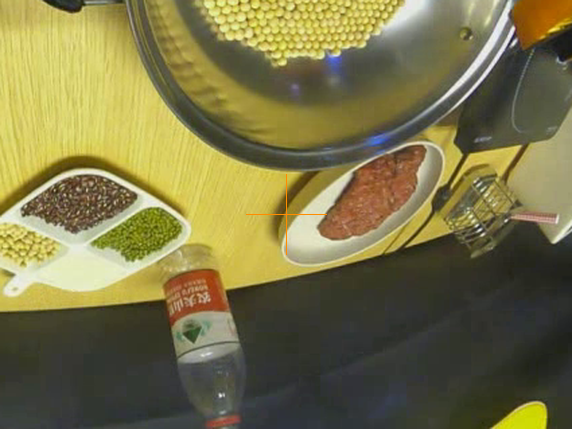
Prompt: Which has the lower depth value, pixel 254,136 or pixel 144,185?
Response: pixel 254,136

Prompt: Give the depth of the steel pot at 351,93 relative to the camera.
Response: 29.4 centimetres

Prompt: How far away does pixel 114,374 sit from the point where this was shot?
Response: 44.2 centimetres

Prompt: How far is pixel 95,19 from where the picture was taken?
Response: 19.4 centimetres

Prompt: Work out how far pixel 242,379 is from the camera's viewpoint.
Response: 38.9 centimetres

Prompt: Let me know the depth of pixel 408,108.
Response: 29.6 centimetres

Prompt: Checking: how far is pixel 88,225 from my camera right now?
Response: 32.7 centimetres

